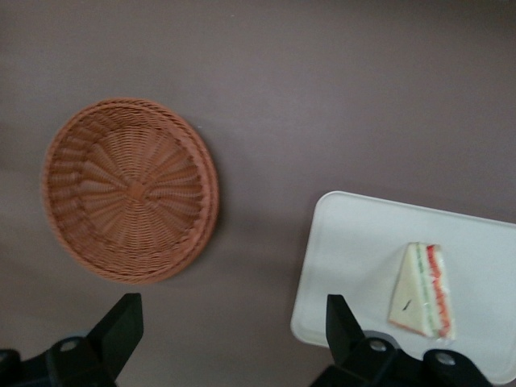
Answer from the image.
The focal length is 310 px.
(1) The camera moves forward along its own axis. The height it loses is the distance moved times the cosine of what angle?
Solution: Around 8°.
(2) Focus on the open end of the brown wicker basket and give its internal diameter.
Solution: Around 273 mm.
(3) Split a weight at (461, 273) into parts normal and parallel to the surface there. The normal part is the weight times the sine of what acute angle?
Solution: Around 90°.
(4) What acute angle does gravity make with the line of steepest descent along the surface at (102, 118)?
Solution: Around 30°.
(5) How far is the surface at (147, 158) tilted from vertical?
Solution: Around 88°.
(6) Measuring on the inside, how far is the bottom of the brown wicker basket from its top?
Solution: Around 44 mm.
